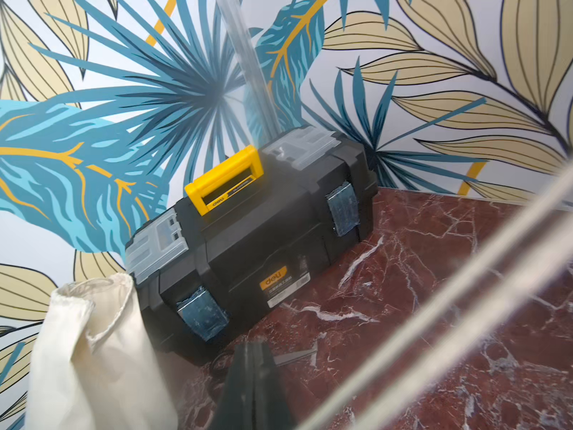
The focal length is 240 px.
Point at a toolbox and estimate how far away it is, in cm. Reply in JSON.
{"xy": [267, 219], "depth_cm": 33.5}
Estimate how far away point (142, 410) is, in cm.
29.9
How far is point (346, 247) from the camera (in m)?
0.438
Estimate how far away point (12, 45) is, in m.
0.349
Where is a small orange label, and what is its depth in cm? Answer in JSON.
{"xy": [281, 272], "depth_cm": 38.6}
